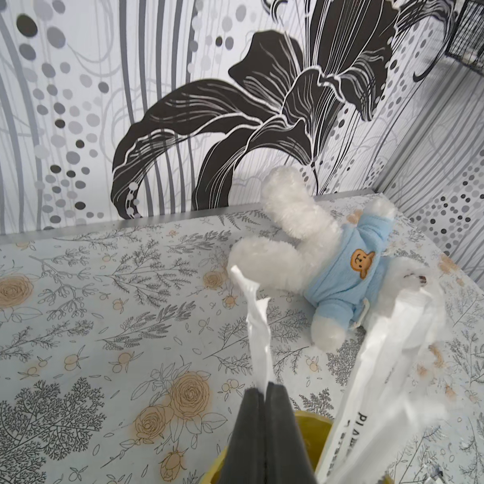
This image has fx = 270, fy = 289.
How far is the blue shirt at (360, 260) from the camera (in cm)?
37.7
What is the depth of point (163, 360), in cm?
29.6
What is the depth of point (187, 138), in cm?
39.6
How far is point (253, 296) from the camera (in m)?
0.097
